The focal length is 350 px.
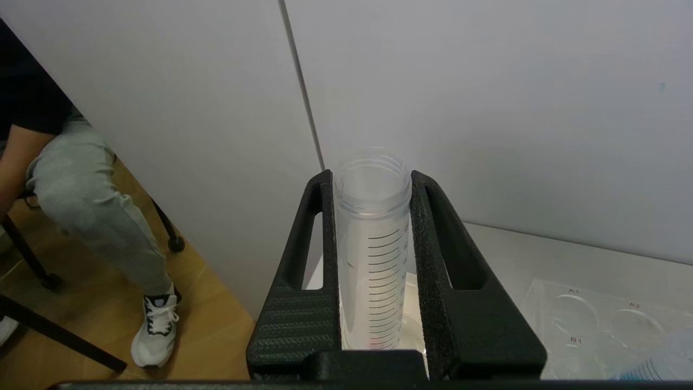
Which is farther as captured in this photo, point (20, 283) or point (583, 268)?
point (20, 283)

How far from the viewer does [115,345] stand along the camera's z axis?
119.4 centimetres

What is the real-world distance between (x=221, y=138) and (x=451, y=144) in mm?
306

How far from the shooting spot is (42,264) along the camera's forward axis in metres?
1.519

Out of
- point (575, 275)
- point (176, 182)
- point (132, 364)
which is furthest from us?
point (132, 364)

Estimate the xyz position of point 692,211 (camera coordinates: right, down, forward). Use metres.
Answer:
(0.298, 0.016, 0.295)

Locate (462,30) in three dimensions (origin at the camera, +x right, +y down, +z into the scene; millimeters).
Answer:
(87, -118, 253)

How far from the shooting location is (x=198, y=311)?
1.205 metres

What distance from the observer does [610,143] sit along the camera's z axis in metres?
0.275

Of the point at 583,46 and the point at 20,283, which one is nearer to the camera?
the point at 583,46

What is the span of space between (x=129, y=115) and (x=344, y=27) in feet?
1.309

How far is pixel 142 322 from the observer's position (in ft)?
4.046

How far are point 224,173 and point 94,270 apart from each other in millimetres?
1277

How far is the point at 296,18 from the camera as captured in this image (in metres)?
0.296

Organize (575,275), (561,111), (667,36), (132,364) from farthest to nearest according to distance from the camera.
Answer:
(132,364) > (575,275) > (561,111) > (667,36)

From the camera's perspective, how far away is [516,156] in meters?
0.316

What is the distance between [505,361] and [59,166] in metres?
1.094

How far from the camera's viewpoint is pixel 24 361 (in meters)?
1.224

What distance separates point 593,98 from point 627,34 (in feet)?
0.155

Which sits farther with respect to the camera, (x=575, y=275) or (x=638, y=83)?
(x=575, y=275)

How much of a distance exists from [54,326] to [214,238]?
0.588 m

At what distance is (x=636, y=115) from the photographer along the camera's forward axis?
0.827 ft

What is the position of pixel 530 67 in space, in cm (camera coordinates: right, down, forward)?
(13.8, -9.1, 25.4)
